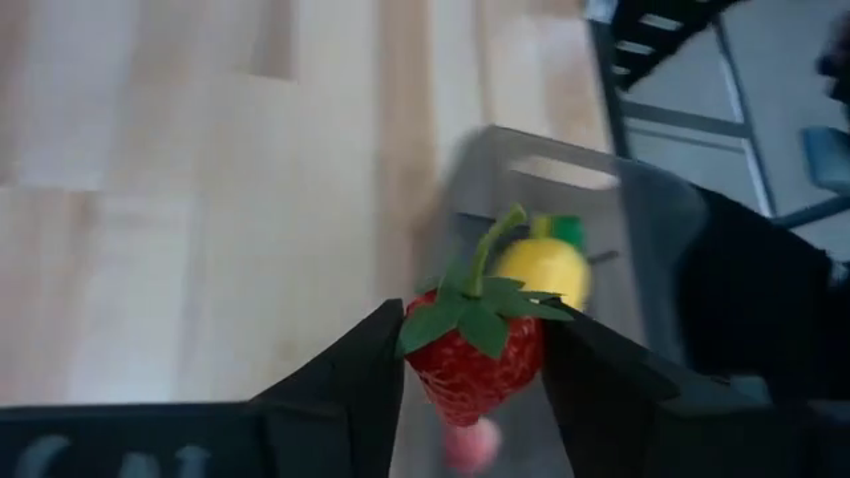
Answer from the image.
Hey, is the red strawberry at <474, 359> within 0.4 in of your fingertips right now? Nope
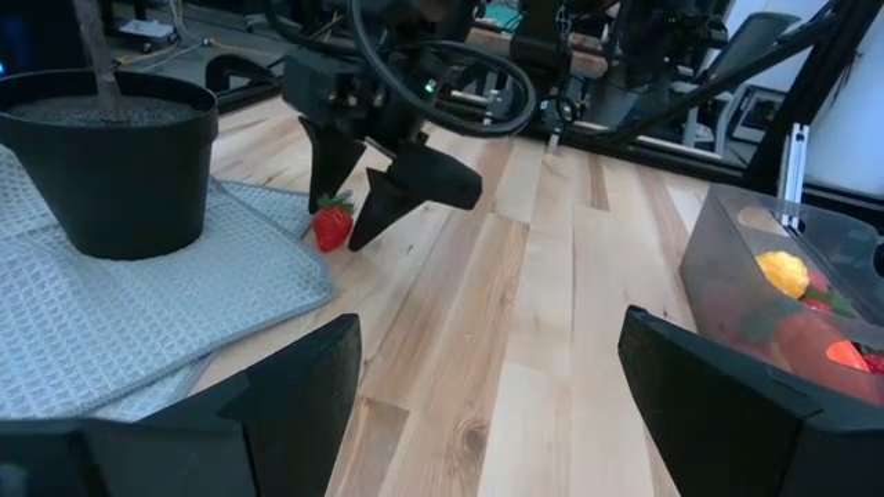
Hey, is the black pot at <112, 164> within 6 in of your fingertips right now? Nope
